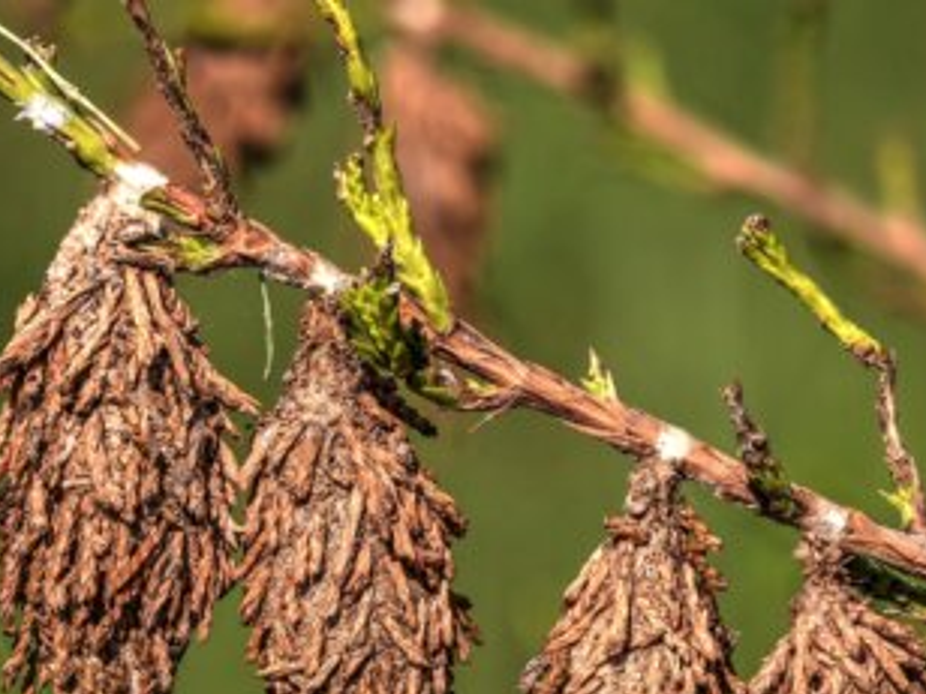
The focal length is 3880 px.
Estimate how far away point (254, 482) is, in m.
0.246
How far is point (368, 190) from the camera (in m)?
0.248
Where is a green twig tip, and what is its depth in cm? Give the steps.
Pixel: (807, 289)
Opposite edges: (744, 226), (879, 362)
Apparent span = √((879 − 744)² + (362 − 226)²) = 192 px
Physical span ≈ 1.2 cm
Depth = focal length × physical span ÷ apparent span = 3880 × 1.2 ÷ 192 = 24.2 cm
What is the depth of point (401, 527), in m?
0.244
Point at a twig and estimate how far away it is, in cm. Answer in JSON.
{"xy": [858, 350], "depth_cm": 24.9}
